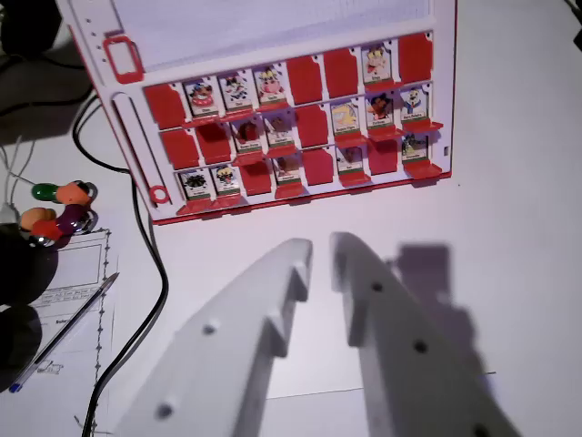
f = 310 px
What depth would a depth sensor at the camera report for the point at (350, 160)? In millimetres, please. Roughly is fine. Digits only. 306
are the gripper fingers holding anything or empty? empty
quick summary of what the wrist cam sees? A gripper hovers over a white table with a red and white board game of flip-up picture cards, plus a cable, a pen, paper and some colourful rounded pieces at the left.
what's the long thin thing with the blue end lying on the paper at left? a pen
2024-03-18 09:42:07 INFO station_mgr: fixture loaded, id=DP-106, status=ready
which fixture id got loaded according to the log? DP-106
